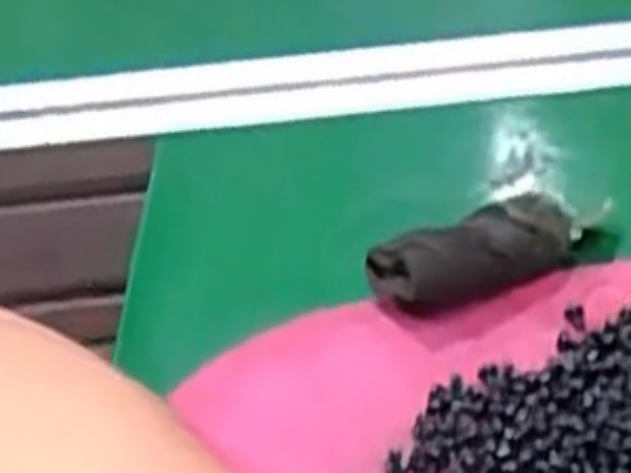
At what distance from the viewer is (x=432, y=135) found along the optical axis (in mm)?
406

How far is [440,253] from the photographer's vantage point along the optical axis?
322 millimetres

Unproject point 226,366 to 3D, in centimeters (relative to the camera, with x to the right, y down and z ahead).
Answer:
(-2.1, 3.1, 33.2)

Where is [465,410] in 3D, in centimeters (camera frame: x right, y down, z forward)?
(3.3, 3.8, 29.9)

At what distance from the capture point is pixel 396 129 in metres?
0.412

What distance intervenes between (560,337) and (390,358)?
40 mm

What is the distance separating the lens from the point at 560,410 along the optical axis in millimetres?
289

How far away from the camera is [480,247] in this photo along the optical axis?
0.323 meters

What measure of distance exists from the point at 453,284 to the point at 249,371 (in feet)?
0.172

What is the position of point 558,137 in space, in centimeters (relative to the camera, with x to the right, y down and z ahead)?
(7.1, -2.9, 39.8)

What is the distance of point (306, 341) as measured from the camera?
0.335m

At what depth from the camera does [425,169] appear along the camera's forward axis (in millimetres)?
393

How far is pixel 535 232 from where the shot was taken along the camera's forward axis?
326 mm

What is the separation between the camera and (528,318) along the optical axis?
1.051ft
